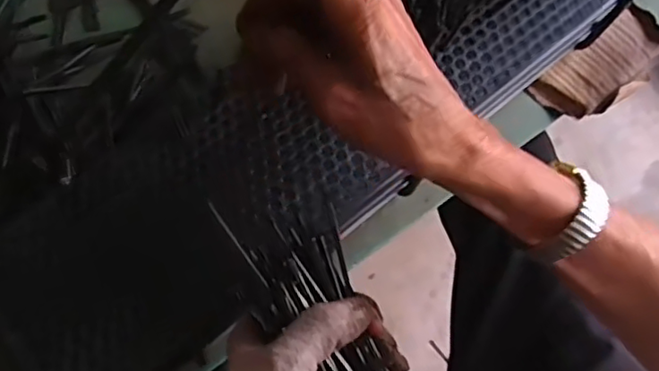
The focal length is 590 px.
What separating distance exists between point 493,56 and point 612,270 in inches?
7.64

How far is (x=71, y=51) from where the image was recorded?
1.638ft

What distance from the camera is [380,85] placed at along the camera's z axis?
28.6 cm

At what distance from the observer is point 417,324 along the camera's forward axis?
1062 millimetres

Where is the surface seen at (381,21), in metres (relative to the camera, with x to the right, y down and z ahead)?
(0.022, -0.075, 0.283)

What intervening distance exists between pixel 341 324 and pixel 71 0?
392mm

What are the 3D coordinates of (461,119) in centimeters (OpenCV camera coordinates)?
(6.3, -3.2, 30.4)

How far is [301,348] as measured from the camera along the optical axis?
31.0 centimetres

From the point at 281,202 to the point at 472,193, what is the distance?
0.456ft

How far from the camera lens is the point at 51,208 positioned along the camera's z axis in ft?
1.410

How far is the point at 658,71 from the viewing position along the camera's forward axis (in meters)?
1.372

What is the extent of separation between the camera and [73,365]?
0.349 meters

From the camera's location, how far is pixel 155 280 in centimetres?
45.6

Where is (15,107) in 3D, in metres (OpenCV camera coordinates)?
(-0.257, -0.064, 0.458)

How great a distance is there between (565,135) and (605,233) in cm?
100.3

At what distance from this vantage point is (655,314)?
0.345 meters
